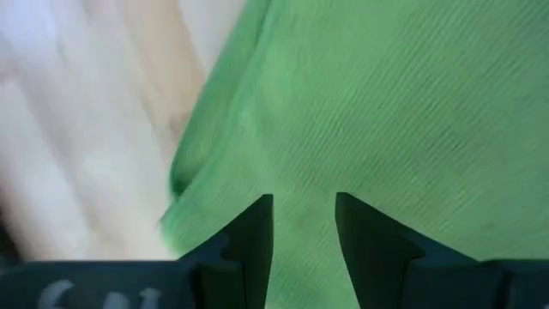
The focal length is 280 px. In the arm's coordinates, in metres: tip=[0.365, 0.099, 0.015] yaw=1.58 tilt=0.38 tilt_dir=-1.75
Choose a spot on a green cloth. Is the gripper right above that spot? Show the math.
Green cloth: at (374, 99)
Spot straight below the gripper: (320, 179)
Offset right in the image ≈ 0.022 m
Offset up in the image ≈ 0.040 m
Image right, in the arm's axes = (cos(yaw), sin(yaw)) = (cos(1.58), sin(1.58)) = (-0.009, 1.000)
Image up, in the arm's axes = (-sin(yaw), cos(yaw)) = (-1.000, -0.009)
Move = offset right × image right + offset up × image up = 0.022 × (-0.009, 1.000) + 0.040 × (-1.000, -0.009) = (-0.040, 0.022) m
New position = tip + move = (0.365, 0.099) + (-0.040, 0.022) = (0.325, 0.121) m
Length of the move = √((-0.040)² + 0.022²) = 0.046 m
Lined up (within 0.02 m)? 0.046 ≥ 0.02, so no
